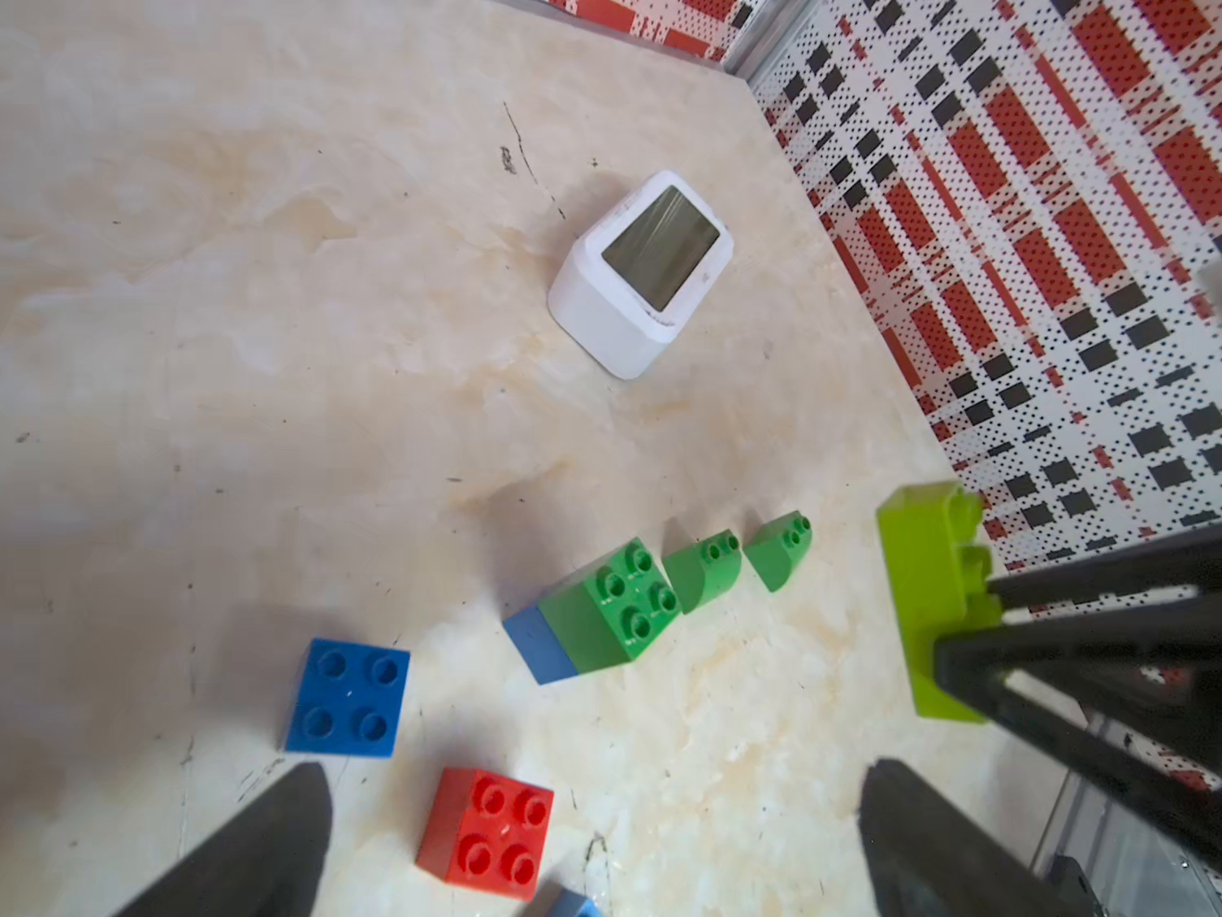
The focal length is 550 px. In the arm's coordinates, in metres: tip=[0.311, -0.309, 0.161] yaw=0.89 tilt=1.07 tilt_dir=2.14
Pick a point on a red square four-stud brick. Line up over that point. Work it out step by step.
Red square four-stud brick: at (487, 831)
Where the gripper would land: (399, 804)
Gap right in the image ≈ 0.022 m
Gap up in the image ≈ -0.008 m
Image right, in the arm's axes = (cos(yaw), sin(yaw)) = (cos(0.89), sin(0.89)) = (0.629, 0.777)
Image up, in the arm's axes = (-sin(yaw), cos(yaw)) = (-0.777, 0.629)
Move = gap right × image right + gap up × image up = 0.022 × (0.629, 0.777) + (-0.008) × (-0.777, 0.629) = (0.020, 0.012) m
New position = tip + move = (0.311, -0.309) + (0.020, 0.012) = (0.331, -0.297) m
Length of the move = √(0.020² + 0.012²) = 0.023 m
Lined up already (within 0.02 m)? 0.023 ≥ 0.02, so no
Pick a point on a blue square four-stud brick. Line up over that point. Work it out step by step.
Blue square four-stud brick: at (352, 697)
Where the gripper would land: (399, 804)
Gap right in the image ≈ -0.028 m
Gap up in the image ≈ 0.028 m
Image right, in the arm's axes = (cos(yaw), sin(yaw)) = (cos(0.89), sin(0.89)) = (0.629, 0.777)
Image up, in the arm's axes = (-sin(yaw), cos(yaw)) = (-0.777, 0.629)
Move = gap right × image right + gap up × image up = -0.028 × (0.629, 0.777) + 0.028 × (-0.777, 0.629) = (-0.039, -0.004) m
New position = tip + move = (0.311, -0.309) + (-0.039, -0.004) = (0.272, -0.313) m
Length of the move = √((-0.039)² + (-0.004)²) = 0.039 m
Lined up already (within 0.02 m)? 0.039 ≥ 0.02, so no
